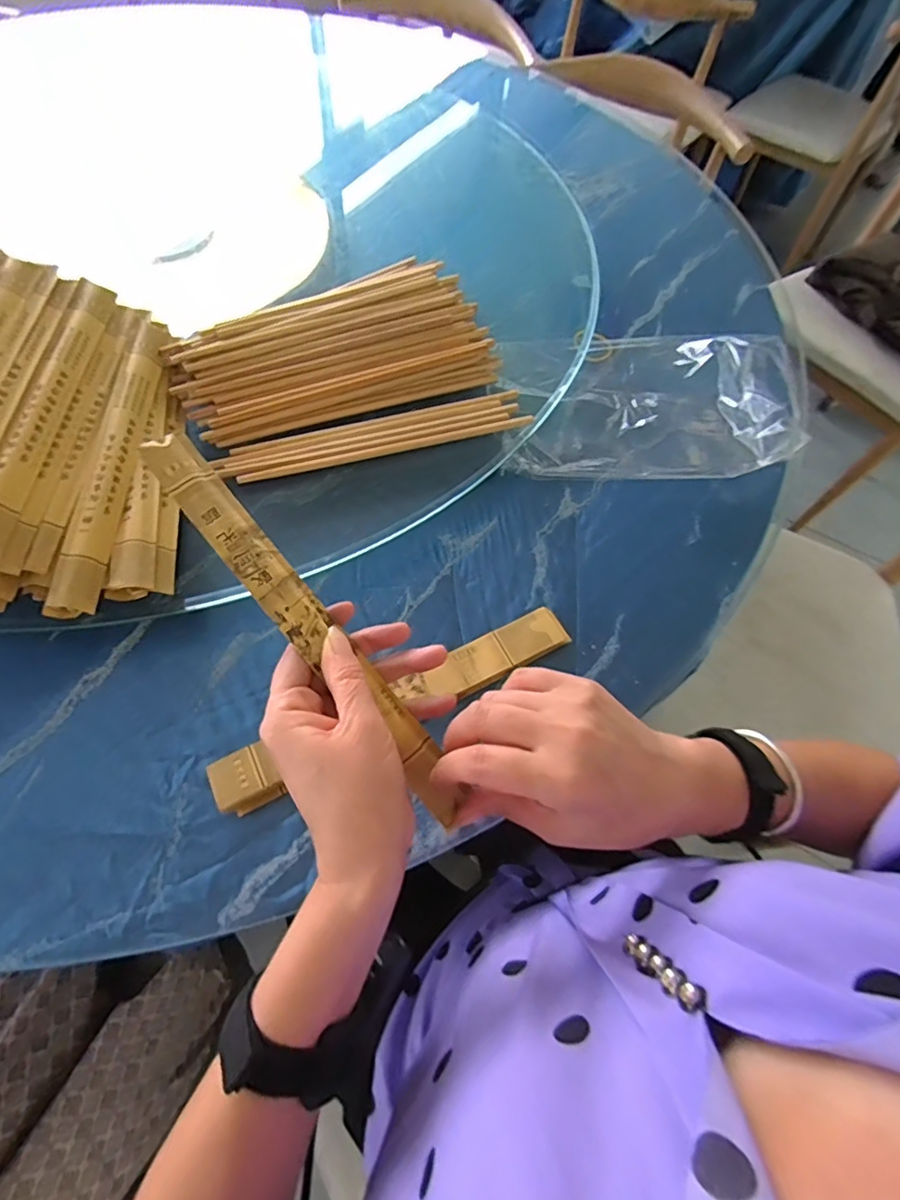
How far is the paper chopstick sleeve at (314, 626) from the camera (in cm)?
30.3
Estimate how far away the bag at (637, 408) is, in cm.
53.7
